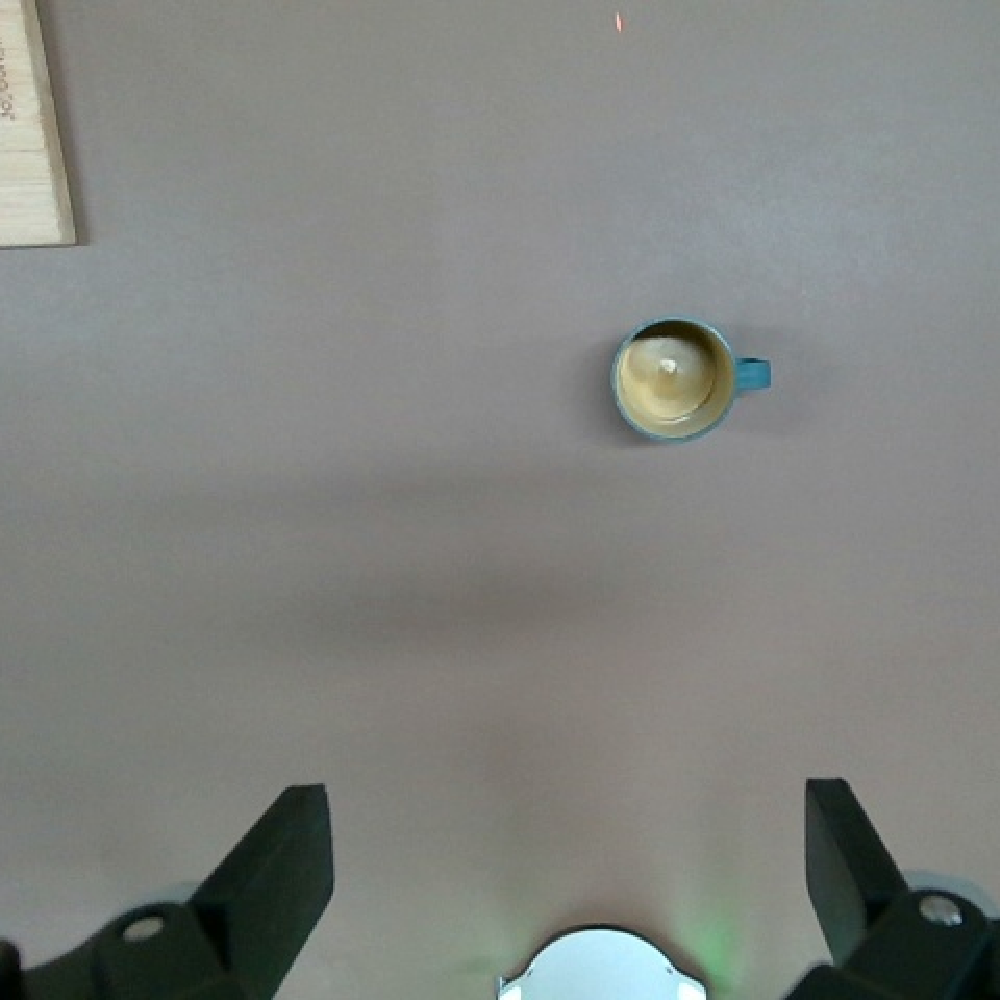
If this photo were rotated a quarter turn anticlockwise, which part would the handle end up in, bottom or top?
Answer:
Top
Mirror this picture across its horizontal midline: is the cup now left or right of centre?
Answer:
Right
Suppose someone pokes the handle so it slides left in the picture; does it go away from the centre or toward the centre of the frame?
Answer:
Toward the centre
